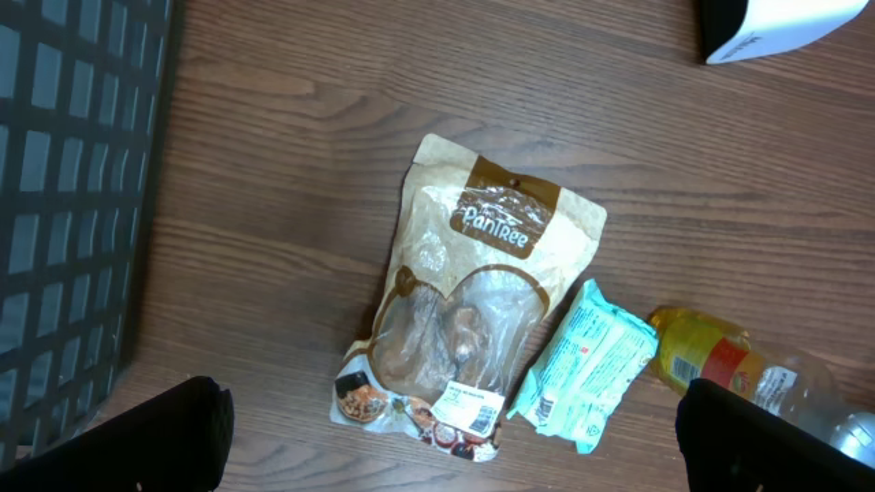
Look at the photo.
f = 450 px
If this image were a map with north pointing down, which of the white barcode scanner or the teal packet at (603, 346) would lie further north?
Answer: The teal packet
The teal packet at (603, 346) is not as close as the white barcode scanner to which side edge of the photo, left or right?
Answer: Right
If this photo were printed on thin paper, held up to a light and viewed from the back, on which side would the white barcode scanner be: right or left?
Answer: Left
